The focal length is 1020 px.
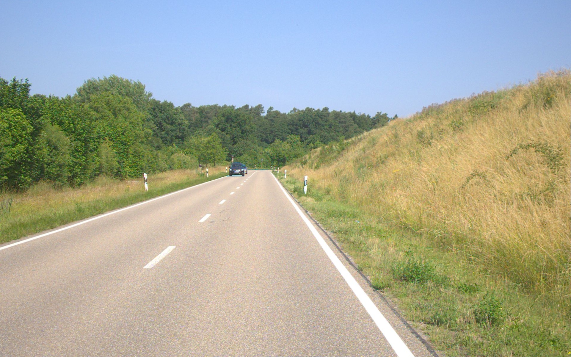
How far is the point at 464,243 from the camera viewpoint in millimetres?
18096

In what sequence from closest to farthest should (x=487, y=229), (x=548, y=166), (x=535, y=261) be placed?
(x=535, y=261) < (x=487, y=229) < (x=548, y=166)

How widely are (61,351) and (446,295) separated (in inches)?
206

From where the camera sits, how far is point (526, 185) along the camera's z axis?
60.7ft

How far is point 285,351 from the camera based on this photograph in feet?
26.9

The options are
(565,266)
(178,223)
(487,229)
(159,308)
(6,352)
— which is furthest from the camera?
(178,223)

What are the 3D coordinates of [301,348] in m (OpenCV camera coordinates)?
(0.14, 1.42, 8.39)

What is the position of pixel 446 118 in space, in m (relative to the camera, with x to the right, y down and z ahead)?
(8.98, -3.09, 56.11)

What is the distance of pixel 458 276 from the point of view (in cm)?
1364

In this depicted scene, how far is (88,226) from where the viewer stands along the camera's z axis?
23920mm

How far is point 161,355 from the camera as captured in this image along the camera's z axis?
798 cm

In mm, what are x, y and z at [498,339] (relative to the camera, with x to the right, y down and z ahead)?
(1900, 1450, 9014)

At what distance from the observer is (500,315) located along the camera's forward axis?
9822 millimetres

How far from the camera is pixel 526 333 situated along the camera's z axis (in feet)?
30.5

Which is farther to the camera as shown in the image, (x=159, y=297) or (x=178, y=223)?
(x=178, y=223)

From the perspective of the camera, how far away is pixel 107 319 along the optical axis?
32.5ft

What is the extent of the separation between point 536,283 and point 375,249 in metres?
5.13

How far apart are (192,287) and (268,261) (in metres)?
3.34

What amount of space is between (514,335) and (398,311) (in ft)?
5.51

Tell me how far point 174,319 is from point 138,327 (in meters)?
0.53

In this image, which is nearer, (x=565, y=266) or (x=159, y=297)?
(x=159, y=297)

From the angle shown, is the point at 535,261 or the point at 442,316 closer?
the point at 442,316

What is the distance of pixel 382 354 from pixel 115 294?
443cm
